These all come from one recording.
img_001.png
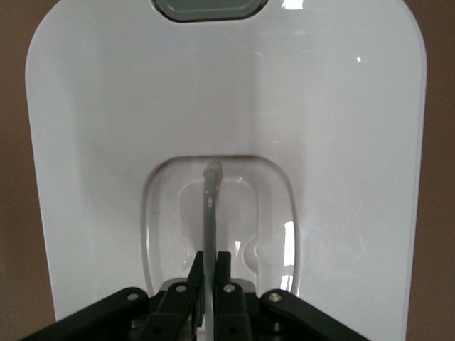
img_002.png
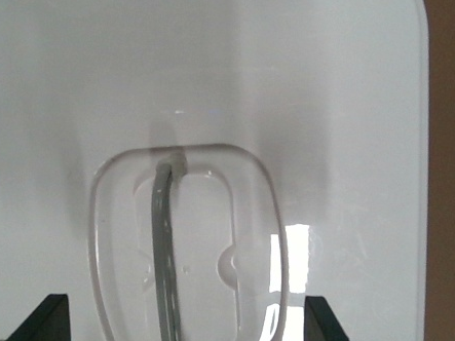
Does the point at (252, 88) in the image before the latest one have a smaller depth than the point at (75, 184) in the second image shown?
Yes
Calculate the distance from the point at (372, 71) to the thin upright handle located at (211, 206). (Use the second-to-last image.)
4.5 inches
